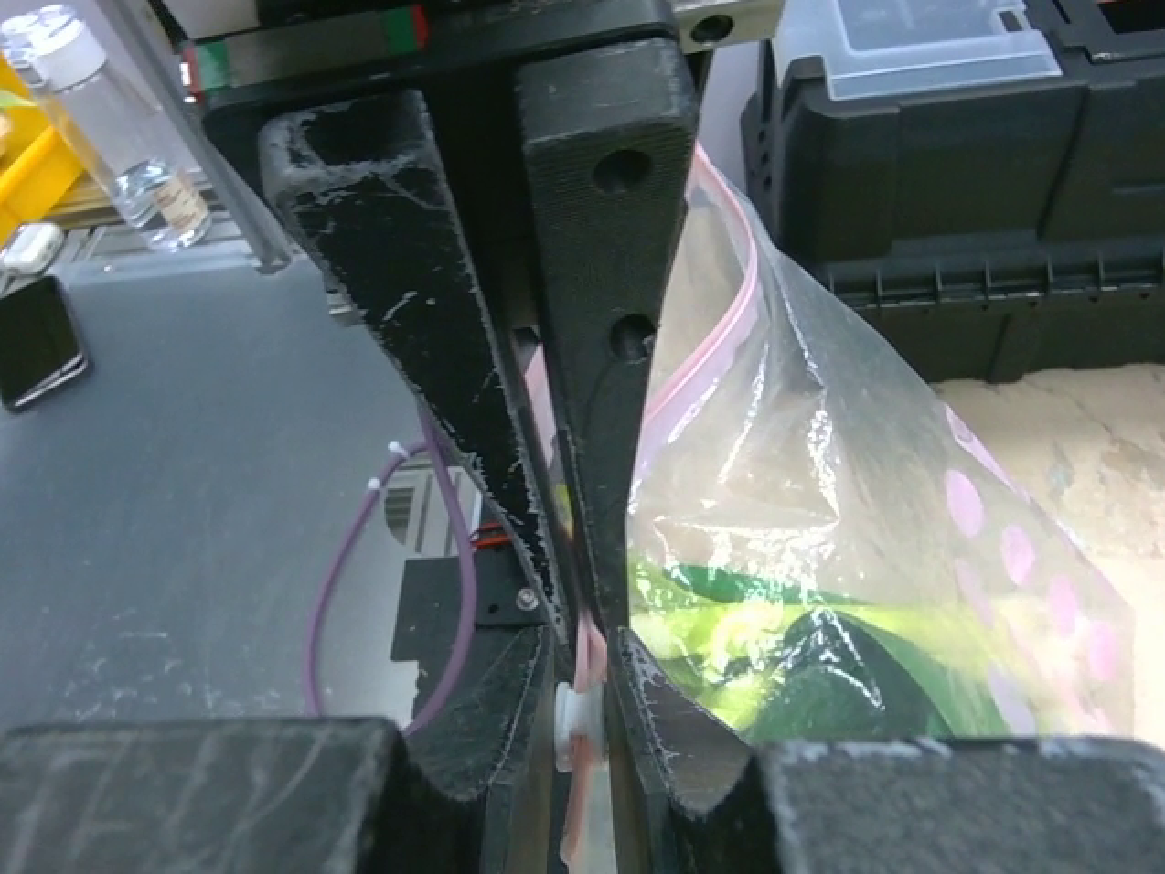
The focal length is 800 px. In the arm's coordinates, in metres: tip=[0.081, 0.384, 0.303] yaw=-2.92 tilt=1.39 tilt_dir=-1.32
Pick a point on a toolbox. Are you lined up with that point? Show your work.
Toolbox: at (1083, 161)
Where the gripper would land if lowered straight down: below the picture
Error right in the picture ≈ 0.225 m
Error up in the picture ≈ 0.269 m
Picture right, in the arm's axes = (cos(yaw), sin(yaw)) = (cos(-2.92), sin(-2.92)) = (-0.976, -0.220)
Picture up, in the arm's axes = (-sin(yaw), cos(yaw)) = (0.220, -0.976)
Move = error right · picture right + error up · picture up = 0.225 · (-0.976, -0.220) + 0.269 · (0.220, -0.976) = (-0.160, -0.312) m
New position = tip + move = (0.081, 0.384) + (-0.160, -0.312) = (-0.079, 0.072) m
Length of the move = √((-0.160)² + (-0.312)²) = 0.351 m
Lined up (within 0.02 m)? 0.351 ≥ 0.02, so no
